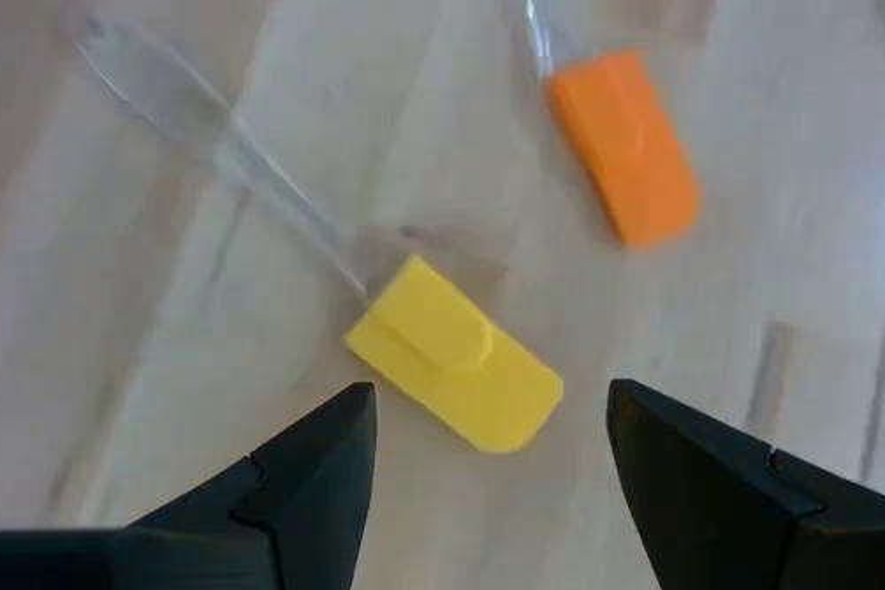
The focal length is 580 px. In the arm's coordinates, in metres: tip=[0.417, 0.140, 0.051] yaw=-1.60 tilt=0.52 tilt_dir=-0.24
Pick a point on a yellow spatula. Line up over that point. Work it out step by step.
Yellow spatula: at (456, 379)
Where the gripper would land: (465, 405)
Error right in the picture ≈ -0.002 m
Error up in the picture ≈ 0.007 m
Picture right, in the arm's axes = (cos(yaw), sin(yaw)) = (cos(-1.60), sin(-1.60)) = (-0.029, -1.000)
Picture up, in the arm's axes = (-sin(yaw), cos(yaw)) = (1.000, -0.029)
Move = error right · picture right + error up · picture up = -0.002 · (-0.029, -1.000) + 0.007 · (1.000, -0.029) = (0.007, 0.002) m
Goal = tip + move = (0.417, 0.140) + (0.007, 0.002) = (0.424, 0.142) m
Length of the move = √(0.007² + 0.002²) = 0.007 m
Already lined up (within 0.02 m)? 0.007 < 0.02, so yes
